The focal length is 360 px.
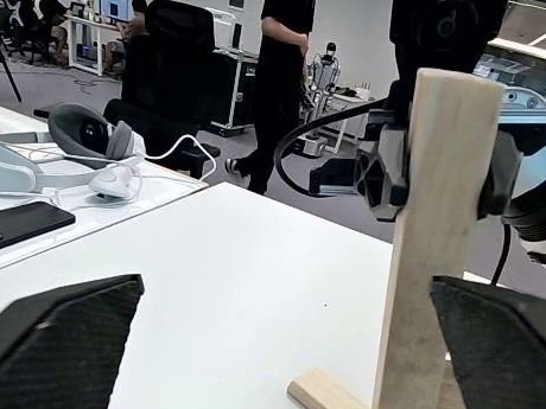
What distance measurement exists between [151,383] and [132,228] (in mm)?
312

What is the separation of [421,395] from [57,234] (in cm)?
53.9

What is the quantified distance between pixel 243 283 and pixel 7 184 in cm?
41.8

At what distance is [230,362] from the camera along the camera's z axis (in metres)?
0.365

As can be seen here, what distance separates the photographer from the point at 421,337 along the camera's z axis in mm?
130

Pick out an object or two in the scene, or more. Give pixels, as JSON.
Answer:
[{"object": "leg", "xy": [423, 294]}]

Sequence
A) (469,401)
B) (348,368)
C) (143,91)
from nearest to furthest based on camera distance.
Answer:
(469,401), (348,368), (143,91)

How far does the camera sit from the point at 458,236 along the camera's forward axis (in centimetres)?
11.8

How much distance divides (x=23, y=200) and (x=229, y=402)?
19.15 inches

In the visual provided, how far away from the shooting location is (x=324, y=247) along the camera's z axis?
66.5cm

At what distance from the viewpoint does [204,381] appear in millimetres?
336

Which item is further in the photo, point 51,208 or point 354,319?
point 51,208

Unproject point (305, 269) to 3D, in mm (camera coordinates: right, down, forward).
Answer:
(54, 107, 577)

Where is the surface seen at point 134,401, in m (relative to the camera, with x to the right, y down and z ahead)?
(-0.124, 0.175, 0.301)

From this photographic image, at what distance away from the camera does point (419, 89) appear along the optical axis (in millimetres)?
113

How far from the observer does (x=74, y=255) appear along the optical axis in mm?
487

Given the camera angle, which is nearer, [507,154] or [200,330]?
[507,154]

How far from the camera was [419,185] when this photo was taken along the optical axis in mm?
116
